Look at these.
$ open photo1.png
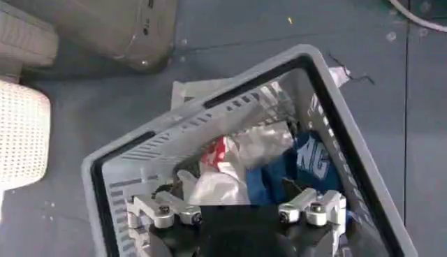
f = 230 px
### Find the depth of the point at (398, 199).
40.2cm.

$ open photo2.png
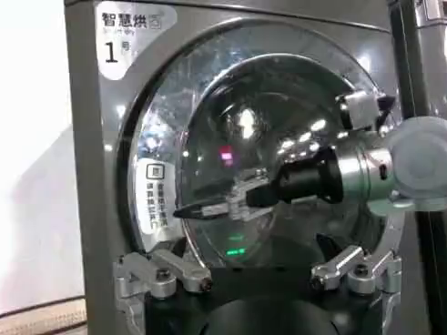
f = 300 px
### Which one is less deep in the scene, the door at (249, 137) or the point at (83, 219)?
The point at (83, 219).

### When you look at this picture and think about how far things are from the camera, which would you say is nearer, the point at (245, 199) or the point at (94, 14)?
The point at (245, 199).

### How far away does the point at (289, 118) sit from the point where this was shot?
54.9cm.

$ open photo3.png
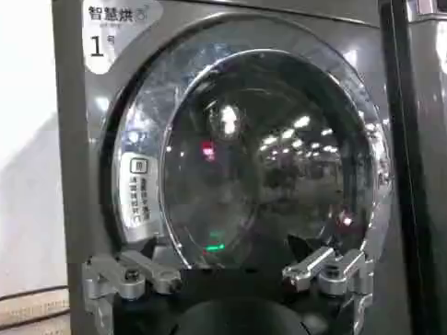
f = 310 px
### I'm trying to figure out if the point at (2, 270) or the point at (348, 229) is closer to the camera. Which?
The point at (348, 229).

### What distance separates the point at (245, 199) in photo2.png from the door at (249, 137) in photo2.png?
19.5cm.

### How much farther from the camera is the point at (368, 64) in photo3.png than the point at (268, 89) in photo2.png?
13.5cm.

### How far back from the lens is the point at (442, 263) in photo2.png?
69.0cm.

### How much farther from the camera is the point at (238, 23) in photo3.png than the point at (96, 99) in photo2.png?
8.0cm.

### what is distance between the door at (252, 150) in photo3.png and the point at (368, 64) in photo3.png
33.5cm.

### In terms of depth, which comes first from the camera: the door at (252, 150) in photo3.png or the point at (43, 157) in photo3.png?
The door at (252, 150) in photo3.png.

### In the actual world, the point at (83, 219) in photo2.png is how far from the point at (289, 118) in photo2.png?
37.5cm.

